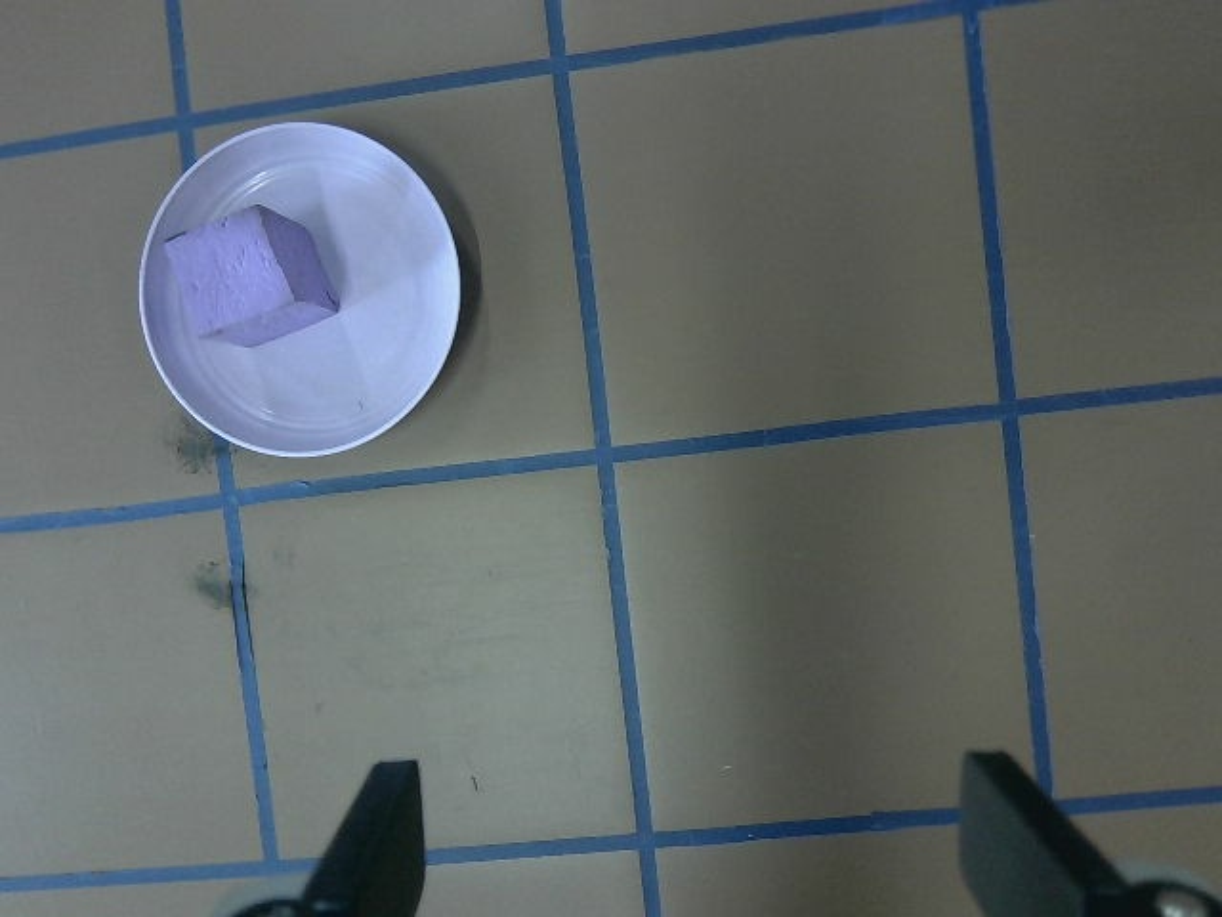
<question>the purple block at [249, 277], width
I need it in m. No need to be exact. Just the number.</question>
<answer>0.08</answer>
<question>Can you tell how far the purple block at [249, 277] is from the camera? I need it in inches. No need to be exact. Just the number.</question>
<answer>19</answer>
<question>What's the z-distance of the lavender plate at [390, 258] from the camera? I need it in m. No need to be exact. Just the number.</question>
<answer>0.54</answer>
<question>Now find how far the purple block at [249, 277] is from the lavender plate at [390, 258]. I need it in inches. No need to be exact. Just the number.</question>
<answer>3</answer>
